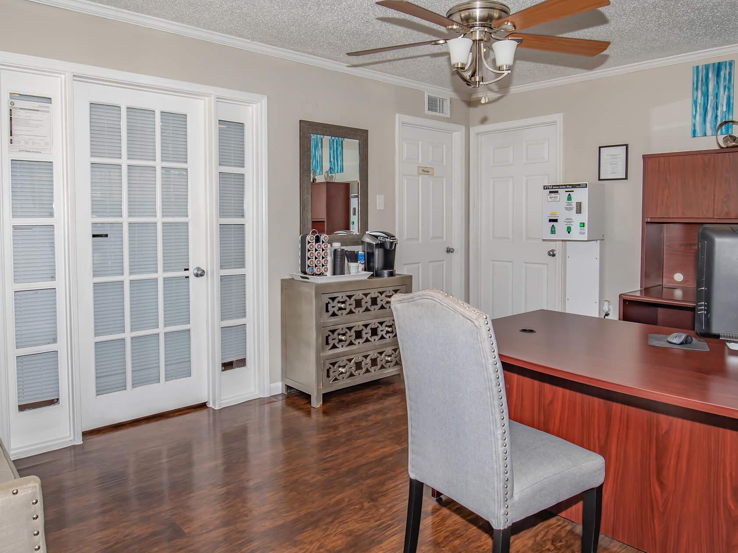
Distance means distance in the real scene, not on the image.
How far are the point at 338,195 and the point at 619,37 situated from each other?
2.17m

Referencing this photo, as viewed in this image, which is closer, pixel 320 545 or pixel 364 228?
pixel 320 545

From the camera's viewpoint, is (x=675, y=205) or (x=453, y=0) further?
(x=675, y=205)

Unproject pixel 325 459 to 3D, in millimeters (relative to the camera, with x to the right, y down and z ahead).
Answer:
(-234, 965, 2940)

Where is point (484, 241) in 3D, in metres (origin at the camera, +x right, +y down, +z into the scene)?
(1.11, -0.35, 5.51)

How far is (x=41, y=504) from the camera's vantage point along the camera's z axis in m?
1.31

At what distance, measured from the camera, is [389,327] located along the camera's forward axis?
421 cm

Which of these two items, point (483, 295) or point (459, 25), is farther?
point (483, 295)

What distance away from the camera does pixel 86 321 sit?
3136 millimetres

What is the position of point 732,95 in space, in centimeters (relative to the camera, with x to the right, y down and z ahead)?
(252, -126, 410)

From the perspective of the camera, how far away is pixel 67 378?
301 cm

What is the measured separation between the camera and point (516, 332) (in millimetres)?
2445

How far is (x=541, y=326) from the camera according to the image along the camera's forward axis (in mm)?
2581

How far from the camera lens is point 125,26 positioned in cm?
314

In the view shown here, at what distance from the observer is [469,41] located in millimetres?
2287

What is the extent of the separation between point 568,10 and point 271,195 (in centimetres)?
229

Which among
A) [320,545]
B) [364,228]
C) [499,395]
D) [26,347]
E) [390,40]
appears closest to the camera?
[499,395]

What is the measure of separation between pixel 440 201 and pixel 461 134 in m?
0.70

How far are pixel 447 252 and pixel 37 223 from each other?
3543 millimetres

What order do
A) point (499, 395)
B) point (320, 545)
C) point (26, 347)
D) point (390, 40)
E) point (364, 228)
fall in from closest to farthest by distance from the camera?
point (499, 395)
point (320, 545)
point (26, 347)
point (390, 40)
point (364, 228)

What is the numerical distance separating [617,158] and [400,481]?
3286 mm

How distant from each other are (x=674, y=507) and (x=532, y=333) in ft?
2.55

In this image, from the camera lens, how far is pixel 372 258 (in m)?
4.29
